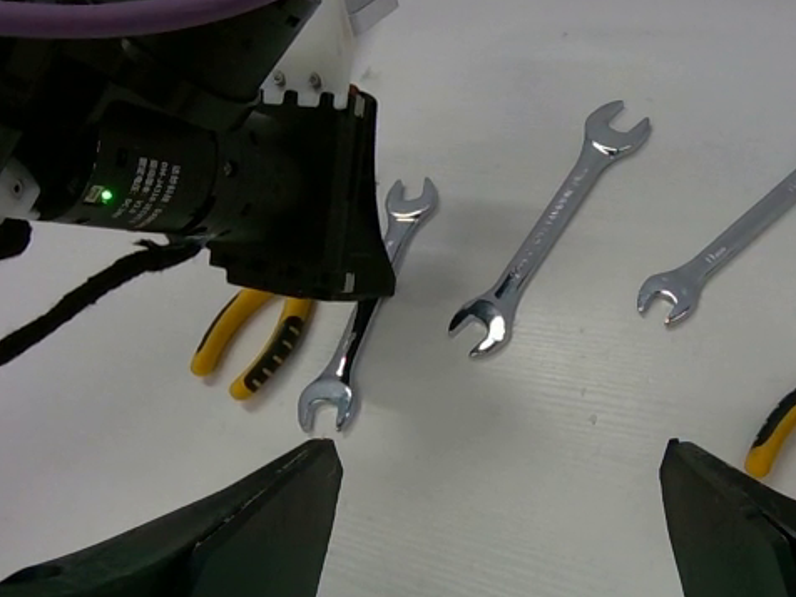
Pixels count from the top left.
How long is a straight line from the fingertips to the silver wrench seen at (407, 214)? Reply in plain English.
Straight-line range from the fingertips to the silver wrench seen at (407, 214): 289 millimeters.

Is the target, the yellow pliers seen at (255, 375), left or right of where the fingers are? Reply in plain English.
With respect to the fingers, the yellow pliers seen at (255, 375) is located on the left.

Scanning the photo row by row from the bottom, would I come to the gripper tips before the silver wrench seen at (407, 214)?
Yes.

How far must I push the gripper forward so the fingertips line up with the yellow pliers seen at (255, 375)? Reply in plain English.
Projected onto the approach axis, the distance from the fingertips to the yellow pliers seen at (255, 375) comes to 158 millimeters.

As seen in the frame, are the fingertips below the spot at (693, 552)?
No.

